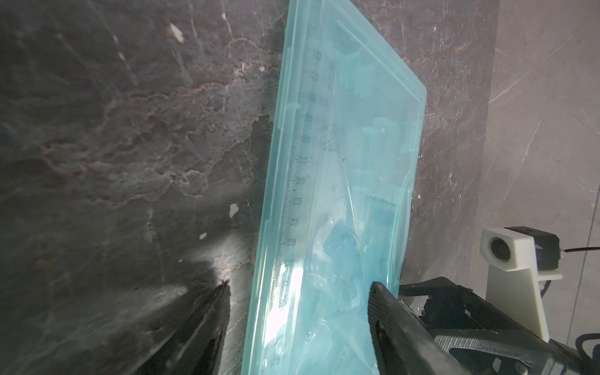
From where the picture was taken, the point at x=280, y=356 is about 0.124 meters away.
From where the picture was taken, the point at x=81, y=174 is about 0.064 meters away.
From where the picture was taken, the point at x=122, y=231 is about 0.071 meters away.
